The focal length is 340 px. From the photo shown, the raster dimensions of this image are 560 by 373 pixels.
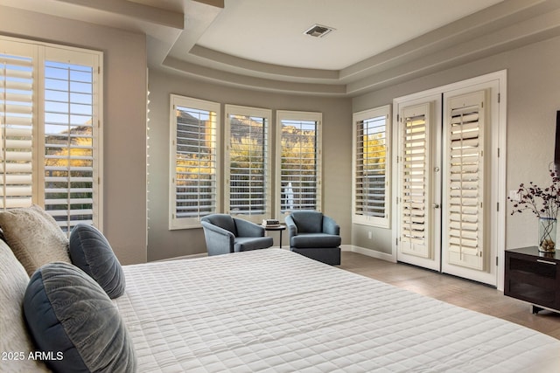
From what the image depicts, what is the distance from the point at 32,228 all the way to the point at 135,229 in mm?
1890

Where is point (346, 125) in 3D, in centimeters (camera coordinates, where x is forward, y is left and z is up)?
(646, -126, 117)

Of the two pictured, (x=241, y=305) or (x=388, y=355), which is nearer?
(x=388, y=355)

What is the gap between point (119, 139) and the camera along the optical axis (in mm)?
3383

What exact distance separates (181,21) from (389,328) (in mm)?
3311

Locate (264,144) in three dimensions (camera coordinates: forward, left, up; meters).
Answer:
(6.00, 0.27, 0.74)

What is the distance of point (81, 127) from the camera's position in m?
3.20

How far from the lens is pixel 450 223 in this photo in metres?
4.65

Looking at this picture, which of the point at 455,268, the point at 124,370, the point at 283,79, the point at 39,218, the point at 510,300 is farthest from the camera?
the point at 283,79

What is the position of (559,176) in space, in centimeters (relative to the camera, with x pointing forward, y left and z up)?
(349, -287, 10)

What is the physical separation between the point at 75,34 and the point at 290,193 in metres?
3.96

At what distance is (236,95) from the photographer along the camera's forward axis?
579 centimetres

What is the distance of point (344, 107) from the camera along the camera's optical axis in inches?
254

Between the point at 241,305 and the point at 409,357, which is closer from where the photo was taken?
the point at 409,357

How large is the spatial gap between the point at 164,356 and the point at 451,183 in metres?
4.43

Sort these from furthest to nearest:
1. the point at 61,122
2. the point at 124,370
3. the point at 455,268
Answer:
the point at 455,268 → the point at 61,122 → the point at 124,370

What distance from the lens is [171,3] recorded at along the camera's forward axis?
3.19 m

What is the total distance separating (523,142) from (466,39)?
139cm

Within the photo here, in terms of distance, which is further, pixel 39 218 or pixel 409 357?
pixel 39 218

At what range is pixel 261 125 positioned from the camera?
5.99 m

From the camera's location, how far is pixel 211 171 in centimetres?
545

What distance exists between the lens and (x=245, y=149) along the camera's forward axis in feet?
19.0

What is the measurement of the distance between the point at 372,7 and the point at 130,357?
12.6 ft
